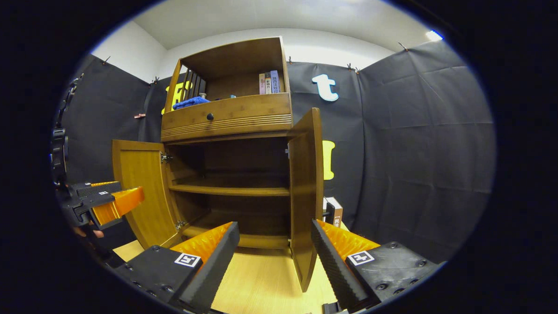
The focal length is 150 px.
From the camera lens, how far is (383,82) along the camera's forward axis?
78.9 cm

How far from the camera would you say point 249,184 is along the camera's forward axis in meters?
0.638

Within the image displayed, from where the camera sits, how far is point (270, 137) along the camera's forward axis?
497 mm

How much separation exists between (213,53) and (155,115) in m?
0.855

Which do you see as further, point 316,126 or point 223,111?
point 223,111

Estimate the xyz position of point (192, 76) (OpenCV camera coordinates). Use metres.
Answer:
(-0.524, -0.559, 0.678)

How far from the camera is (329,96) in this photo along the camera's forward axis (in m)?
0.988

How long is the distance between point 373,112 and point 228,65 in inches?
42.25

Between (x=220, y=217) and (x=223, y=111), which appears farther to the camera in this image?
(x=220, y=217)

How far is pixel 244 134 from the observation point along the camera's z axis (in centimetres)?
48.6

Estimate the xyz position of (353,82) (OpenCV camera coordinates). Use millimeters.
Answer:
(641, -719, 1019)

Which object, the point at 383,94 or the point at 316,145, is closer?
the point at 316,145

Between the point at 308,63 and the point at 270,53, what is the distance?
1.742ft

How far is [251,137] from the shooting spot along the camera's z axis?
0.490m

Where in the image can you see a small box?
(337, 213)

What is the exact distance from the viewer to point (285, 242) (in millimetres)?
538

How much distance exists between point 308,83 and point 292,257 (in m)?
1.217

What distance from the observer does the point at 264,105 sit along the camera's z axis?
1.545 feet
